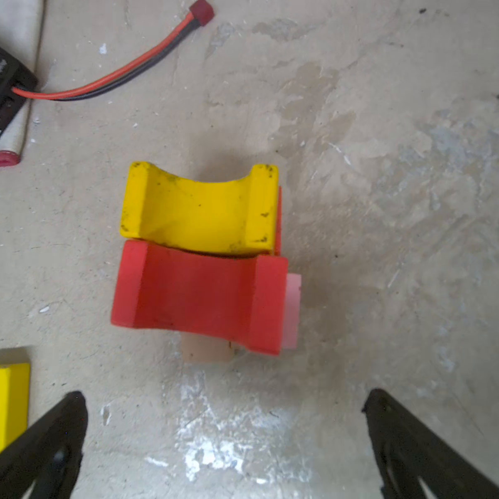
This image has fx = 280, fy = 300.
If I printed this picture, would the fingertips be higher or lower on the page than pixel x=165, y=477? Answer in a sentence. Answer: In the picture, the fingertips appear higher than pixel x=165, y=477.
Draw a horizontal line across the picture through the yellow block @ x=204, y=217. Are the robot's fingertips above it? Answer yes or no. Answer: No.
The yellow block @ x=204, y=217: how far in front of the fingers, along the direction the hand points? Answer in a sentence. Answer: The forward distance from the fingertips along the gripper's pointing direction to the yellow block @ x=204, y=217 is 0.051m.
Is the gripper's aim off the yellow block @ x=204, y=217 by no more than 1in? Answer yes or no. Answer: no
